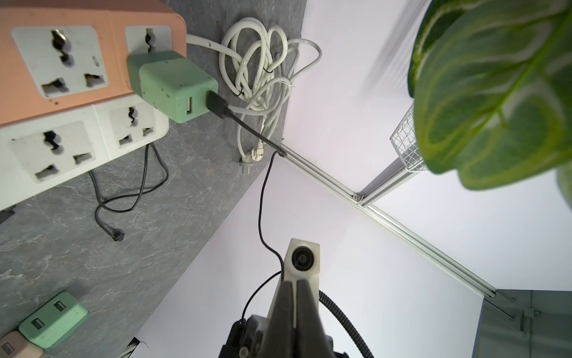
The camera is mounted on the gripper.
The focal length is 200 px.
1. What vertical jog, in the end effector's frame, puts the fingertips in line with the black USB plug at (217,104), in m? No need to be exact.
Up: 0.07 metres.
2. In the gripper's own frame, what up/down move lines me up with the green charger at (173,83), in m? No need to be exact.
Up: 0.08 metres.
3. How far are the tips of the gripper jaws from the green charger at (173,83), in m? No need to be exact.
Approximately 0.14 metres.
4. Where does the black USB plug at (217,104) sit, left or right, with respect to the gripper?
Left.
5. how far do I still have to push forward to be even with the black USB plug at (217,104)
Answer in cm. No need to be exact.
Approximately 10 centimetres.
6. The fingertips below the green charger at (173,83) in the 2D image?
Yes.
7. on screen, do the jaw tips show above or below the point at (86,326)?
Above.
